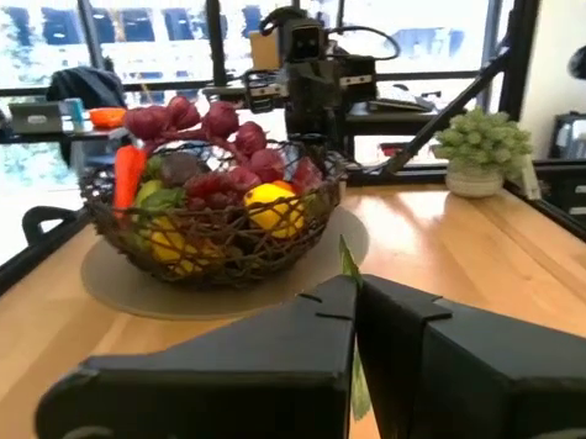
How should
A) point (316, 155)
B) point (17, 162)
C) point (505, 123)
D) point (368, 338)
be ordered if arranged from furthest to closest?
1. point (17, 162)
2. point (505, 123)
3. point (316, 155)
4. point (368, 338)

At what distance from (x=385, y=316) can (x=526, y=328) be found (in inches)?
1.06

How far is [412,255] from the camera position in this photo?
0.503 m

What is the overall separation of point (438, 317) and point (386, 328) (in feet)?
0.048

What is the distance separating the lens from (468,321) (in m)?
0.067

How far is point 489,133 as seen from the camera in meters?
0.622

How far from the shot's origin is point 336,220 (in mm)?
620

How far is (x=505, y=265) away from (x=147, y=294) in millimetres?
421

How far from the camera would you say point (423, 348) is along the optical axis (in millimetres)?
66

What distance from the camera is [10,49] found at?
3.208m

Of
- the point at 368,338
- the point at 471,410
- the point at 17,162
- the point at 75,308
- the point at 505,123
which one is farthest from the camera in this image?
the point at 17,162

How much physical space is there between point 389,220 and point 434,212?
0.288ft

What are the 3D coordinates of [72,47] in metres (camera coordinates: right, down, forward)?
(-1.736, -1.357, 3.248)

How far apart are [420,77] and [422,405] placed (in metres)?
3.551

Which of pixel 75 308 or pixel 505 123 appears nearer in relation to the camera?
pixel 75 308

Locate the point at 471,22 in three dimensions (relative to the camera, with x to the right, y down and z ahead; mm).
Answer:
(1421, -1563, 3078)

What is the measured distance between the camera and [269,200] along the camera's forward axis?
407mm

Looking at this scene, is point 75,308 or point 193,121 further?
point 193,121

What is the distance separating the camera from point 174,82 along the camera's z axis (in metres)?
3.373

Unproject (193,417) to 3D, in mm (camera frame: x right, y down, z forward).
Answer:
(-11, 22, 45)

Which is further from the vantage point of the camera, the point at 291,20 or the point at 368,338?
the point at 291,20

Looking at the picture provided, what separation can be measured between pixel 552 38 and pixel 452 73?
0.740m

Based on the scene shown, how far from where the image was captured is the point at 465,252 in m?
0.509
